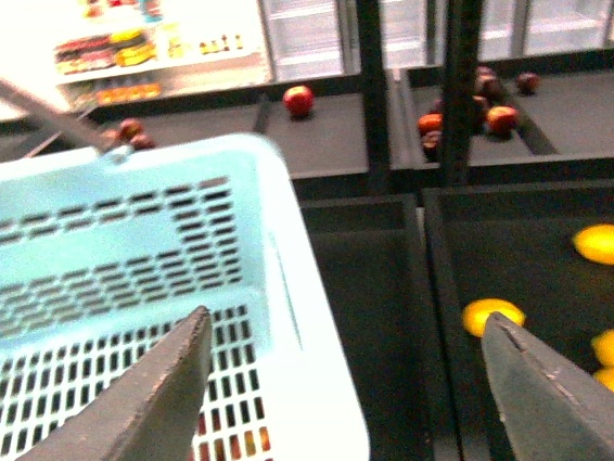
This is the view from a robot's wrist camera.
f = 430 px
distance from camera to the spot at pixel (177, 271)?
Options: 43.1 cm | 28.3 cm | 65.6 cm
43.1 cm
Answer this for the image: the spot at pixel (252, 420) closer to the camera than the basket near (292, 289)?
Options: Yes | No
No
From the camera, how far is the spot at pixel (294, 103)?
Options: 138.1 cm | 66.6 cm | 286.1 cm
138.1 cm
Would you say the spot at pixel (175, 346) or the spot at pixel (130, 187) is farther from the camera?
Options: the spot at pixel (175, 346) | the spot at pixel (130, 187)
the spot at pixel (130, 187)
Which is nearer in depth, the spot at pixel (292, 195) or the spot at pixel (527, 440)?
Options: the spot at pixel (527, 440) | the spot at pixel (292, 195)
the spot at pixel (527, 440)
